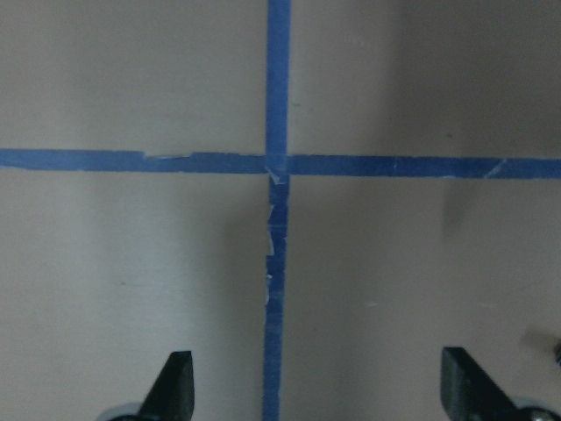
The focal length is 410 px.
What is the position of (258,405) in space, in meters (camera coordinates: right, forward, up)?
(-0.014, 0.236, -0.112)

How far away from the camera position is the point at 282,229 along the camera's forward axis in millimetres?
204

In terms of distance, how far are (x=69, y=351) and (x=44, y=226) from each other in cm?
7.3

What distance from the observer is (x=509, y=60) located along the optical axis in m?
0.180

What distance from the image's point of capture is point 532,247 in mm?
206

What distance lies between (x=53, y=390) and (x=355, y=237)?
7.66 inches

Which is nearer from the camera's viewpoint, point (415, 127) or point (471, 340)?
point (415, 127)

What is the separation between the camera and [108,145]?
0.192 metres

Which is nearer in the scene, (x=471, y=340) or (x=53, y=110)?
(x=53, y=110)

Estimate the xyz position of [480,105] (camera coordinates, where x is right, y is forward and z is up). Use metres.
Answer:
(0.091, 0.186, 0.049)

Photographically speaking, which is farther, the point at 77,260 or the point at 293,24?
the point at 77,260

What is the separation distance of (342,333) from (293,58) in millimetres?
143

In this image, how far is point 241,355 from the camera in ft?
0.741

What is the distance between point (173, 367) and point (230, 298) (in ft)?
0.277

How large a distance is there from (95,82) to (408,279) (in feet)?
0.589

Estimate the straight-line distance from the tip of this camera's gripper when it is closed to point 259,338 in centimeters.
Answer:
6.8

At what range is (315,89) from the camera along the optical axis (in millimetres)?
185

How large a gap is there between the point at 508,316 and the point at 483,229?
0.053 metres

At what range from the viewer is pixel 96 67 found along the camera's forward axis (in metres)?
0.182

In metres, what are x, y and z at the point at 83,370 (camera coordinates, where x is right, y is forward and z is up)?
(-0.113, 0.230, -0.090)

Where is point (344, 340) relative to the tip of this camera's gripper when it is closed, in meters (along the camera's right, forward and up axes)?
(0.021, 0.062, -0.013)

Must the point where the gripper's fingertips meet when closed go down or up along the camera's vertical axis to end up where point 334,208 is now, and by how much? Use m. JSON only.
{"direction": "up", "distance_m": 0.059}

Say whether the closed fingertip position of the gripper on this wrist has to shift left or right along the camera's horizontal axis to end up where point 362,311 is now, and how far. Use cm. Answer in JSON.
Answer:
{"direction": "right", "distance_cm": 3.0}

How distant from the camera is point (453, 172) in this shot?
195mm

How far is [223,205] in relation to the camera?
201 millimetres
